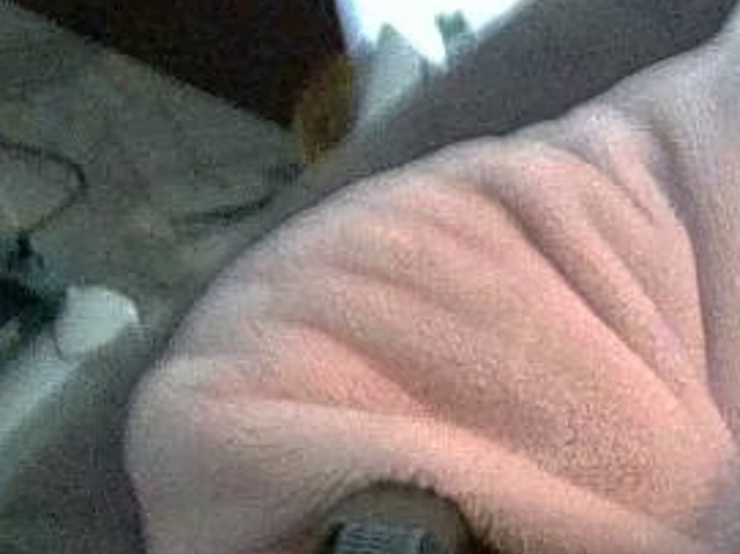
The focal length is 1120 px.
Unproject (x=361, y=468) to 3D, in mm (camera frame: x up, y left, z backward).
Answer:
(-16, 0, -93)

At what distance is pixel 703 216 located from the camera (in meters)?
0.118

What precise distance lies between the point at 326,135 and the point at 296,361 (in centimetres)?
102.7

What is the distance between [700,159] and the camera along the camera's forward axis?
12.1cm

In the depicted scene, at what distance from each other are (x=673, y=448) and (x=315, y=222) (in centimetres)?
4.7

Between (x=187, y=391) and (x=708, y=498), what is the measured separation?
5.0 cm

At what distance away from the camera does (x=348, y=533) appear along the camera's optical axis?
0.262 ft

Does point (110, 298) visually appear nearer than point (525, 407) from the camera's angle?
No

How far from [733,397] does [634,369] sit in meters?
0.013

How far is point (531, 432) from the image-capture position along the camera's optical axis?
99 mm

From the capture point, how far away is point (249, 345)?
0.363 ft

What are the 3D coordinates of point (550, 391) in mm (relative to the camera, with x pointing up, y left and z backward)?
(-10, -17, -101)

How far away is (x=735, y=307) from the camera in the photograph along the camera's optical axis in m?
0.112

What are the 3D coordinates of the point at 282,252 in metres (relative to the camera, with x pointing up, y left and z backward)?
(0.002, 0.009, -0.121)

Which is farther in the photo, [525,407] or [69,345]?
[69,345]

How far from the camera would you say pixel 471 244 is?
0.380ft

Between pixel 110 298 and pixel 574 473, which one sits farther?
pixel 110 298

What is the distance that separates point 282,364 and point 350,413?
0.034 ft

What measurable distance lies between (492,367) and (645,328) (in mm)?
17

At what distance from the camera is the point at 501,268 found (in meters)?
0.113

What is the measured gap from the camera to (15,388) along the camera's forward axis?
634mm
